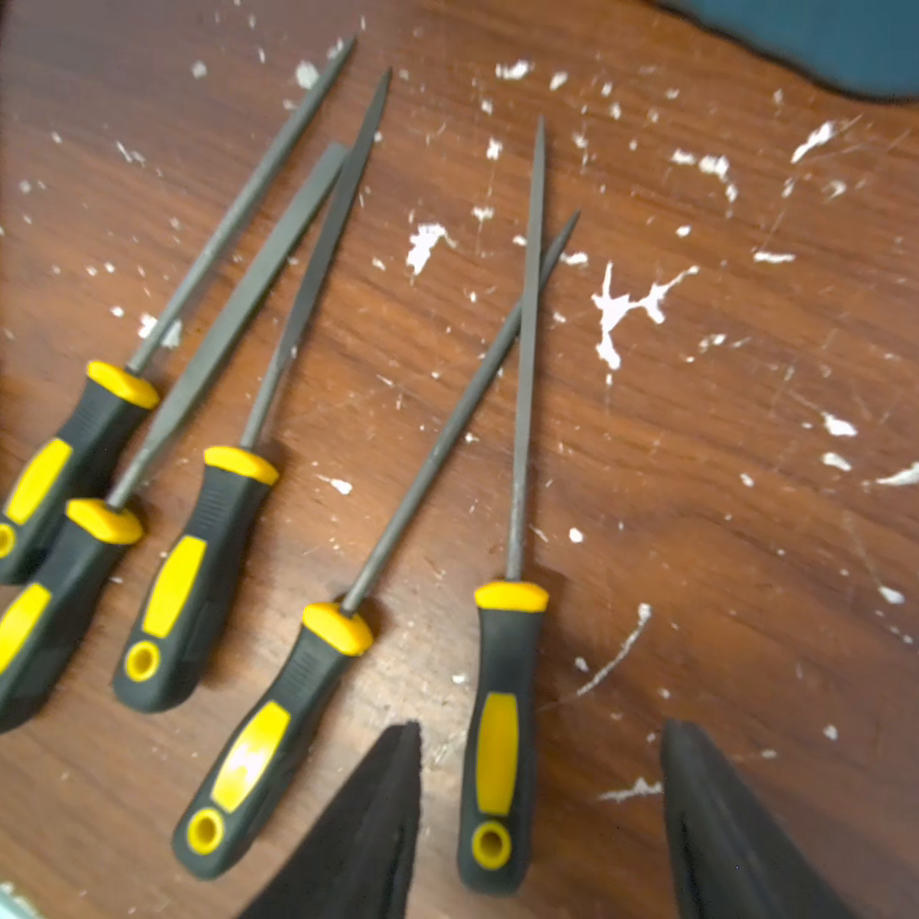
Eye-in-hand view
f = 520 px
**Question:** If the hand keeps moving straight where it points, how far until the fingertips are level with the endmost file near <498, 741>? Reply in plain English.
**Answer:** Ignoring sideways offset, the endmost file near <498, 741> is ahead of the fingertips along the tool axis by 0.5 in.

